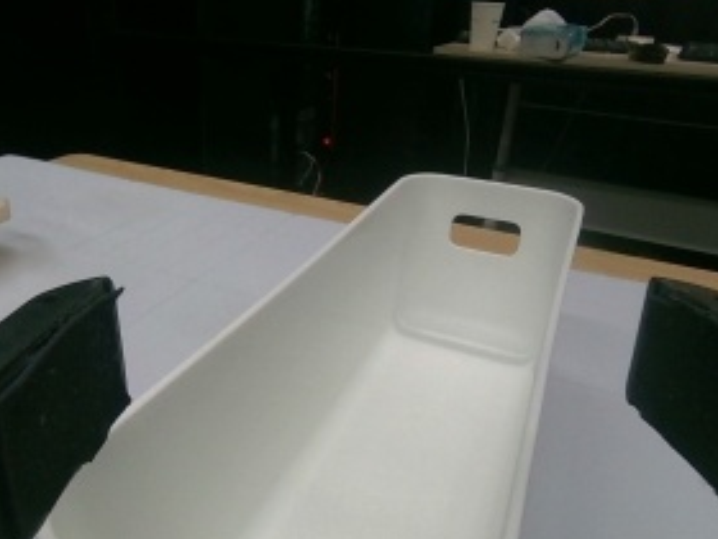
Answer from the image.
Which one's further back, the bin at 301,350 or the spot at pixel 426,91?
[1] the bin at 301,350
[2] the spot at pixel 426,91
2
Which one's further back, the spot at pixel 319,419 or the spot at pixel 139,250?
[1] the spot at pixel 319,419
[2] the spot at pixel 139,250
2
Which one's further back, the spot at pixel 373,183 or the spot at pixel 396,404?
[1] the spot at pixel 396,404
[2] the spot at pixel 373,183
2
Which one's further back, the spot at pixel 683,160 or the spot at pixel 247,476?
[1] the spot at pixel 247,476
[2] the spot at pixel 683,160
2
